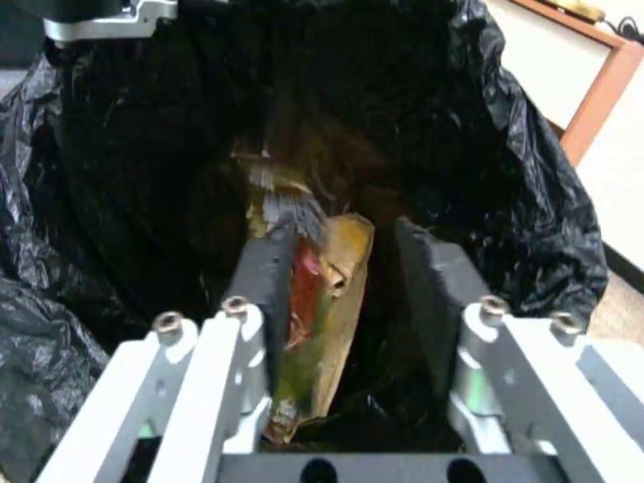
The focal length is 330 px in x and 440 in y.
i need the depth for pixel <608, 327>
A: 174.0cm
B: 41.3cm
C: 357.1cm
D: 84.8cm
D

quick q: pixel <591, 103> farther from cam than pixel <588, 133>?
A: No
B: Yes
A

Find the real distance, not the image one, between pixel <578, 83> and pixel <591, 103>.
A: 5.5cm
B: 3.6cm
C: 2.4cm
A

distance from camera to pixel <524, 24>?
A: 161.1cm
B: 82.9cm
B

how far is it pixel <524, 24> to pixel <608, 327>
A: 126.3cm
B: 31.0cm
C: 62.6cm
C

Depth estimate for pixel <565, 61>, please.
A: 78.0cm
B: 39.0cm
A

